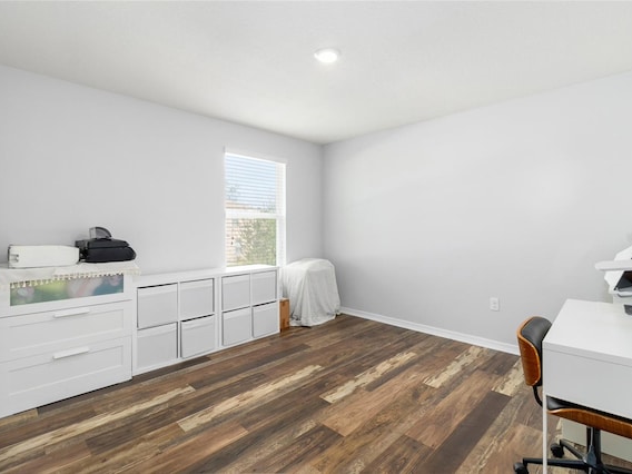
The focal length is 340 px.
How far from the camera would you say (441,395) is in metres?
2.51

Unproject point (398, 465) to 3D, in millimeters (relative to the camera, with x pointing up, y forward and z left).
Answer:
(-1199, 1780, -434)

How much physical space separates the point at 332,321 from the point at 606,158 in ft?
10.5

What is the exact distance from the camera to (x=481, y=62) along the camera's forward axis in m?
2.53

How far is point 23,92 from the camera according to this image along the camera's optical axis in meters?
2.59

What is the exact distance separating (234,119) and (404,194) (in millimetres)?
2166

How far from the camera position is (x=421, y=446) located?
6.34 feet

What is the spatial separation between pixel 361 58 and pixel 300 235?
2688mm

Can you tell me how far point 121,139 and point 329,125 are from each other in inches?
87.0

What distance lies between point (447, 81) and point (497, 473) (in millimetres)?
2749

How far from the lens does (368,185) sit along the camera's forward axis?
4.45m

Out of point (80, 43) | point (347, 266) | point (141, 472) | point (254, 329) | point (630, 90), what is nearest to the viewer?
point (141, 472)

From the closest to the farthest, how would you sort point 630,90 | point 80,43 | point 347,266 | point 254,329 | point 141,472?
point 141,472
point 80,43
point 630,90
point 254,329
point 347,266

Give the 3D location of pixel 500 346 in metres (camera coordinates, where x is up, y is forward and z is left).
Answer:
(-1.09, 3.40, -1.83)

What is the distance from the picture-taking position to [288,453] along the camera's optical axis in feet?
6.12

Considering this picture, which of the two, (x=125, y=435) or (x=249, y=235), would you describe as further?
(x=249, y=235)

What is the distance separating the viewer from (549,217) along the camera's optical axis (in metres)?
3.10

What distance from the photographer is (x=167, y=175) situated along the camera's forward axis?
3.39 m

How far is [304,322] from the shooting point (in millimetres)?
4170

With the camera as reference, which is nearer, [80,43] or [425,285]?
[80,43]

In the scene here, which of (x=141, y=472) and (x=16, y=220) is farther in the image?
(x=16, y=220)

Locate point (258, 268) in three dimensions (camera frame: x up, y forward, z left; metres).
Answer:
(-0.36, 3.80, 0.65)

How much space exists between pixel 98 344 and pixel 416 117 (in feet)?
12.2
